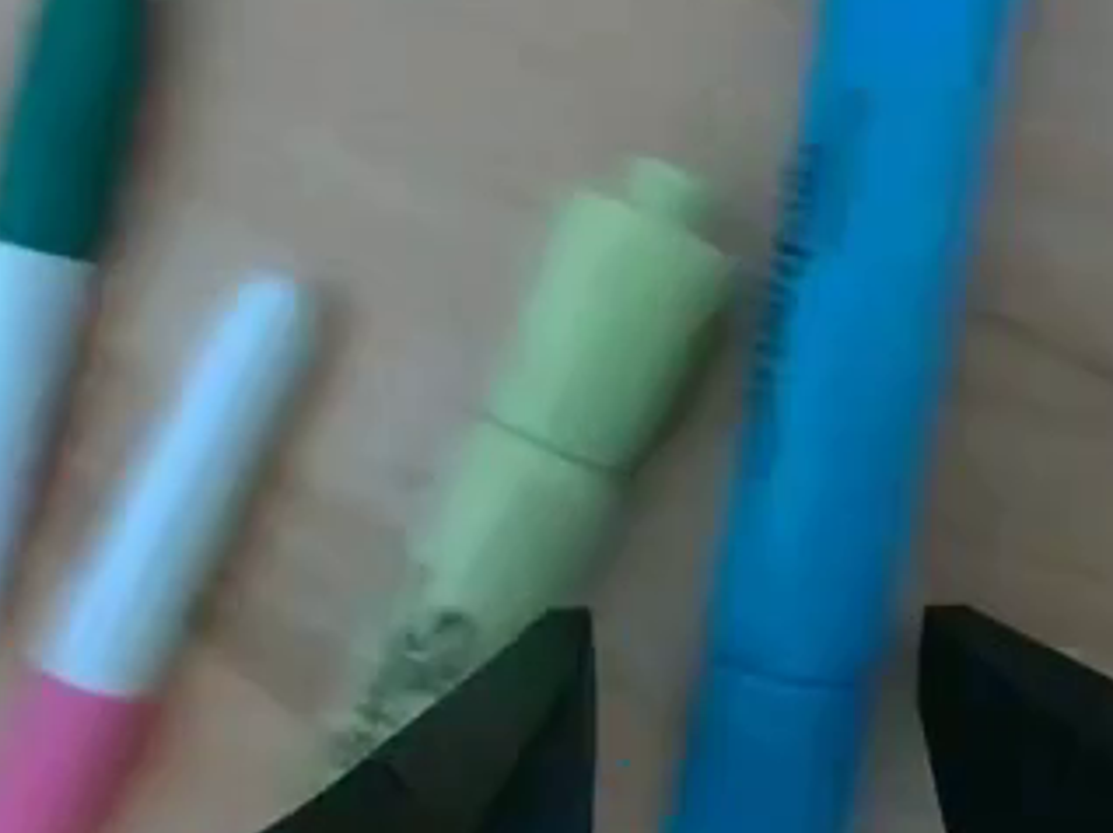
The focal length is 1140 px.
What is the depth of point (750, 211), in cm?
12.9
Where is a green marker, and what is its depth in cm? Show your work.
Location: (530, 474)
Opposite edges: (462, 446), (614, 511)
Size in the image = √((614 - 462)² + (511 - 446)²) = 165 px
Actual size ≈ 1.8 cm
Depth = focal length · actual size / size in the image = 1140 · 1.8 / 165 = 12.4 cm
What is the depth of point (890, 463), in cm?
10.9
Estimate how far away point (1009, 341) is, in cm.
12.1
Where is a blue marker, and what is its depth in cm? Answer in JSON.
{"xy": [859, 334], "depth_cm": 10.8}
